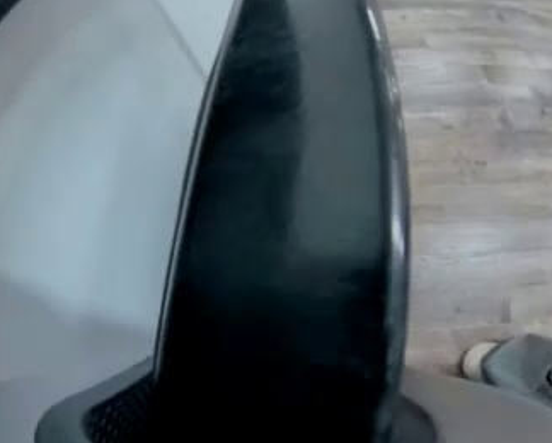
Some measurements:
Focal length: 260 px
farther object (the surface at (94, 292) | the surface at (26, 365)) = the surface at (94, 292)
the surface at (125, 304) depth value = 198 mm
the surface at (440, 159) depth estimate = 682 mm
sensor-to-surface at (465, 210) distance = 637 mm
the surface at (416, 120) observed depth = 725 mm
